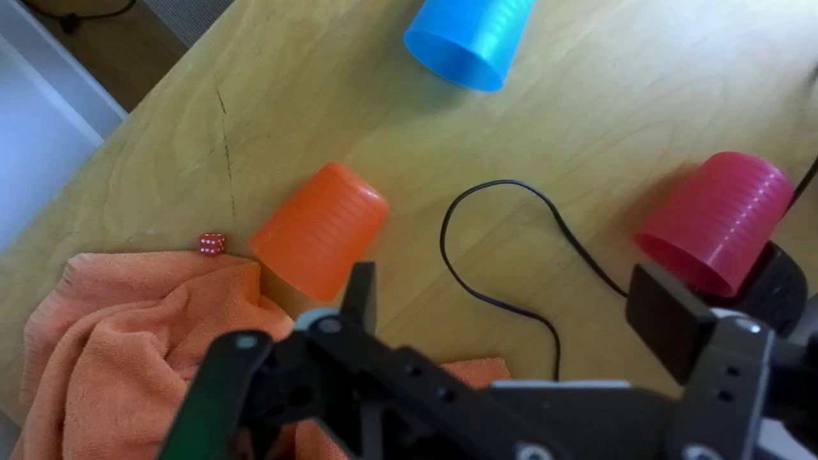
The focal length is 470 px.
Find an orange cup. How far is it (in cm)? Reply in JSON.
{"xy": [322, 231], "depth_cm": 31.8}
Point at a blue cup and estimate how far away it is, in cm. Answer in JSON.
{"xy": [477, 42], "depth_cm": 28.8}
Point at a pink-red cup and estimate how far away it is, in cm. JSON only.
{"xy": [723, 216], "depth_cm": 30.4}
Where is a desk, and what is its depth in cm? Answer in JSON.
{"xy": [588, 128], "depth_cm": 36.6}
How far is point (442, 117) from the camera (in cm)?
36.8
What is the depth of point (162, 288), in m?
0.38
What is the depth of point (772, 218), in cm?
31.2
